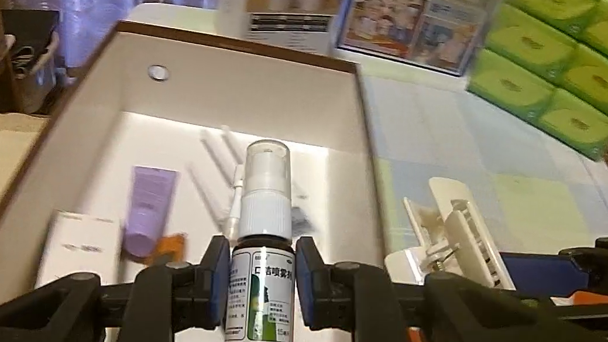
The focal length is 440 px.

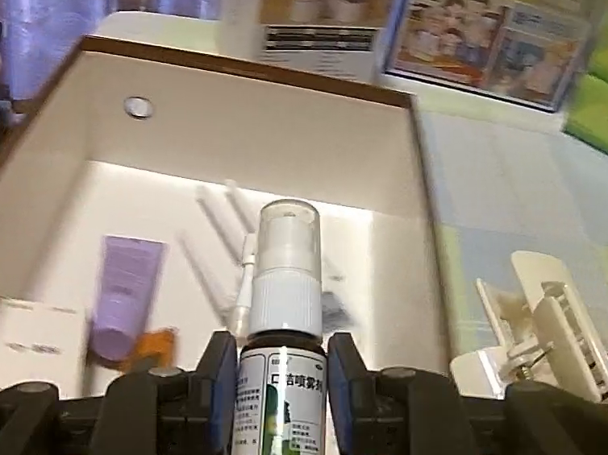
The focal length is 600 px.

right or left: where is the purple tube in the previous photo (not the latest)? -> left
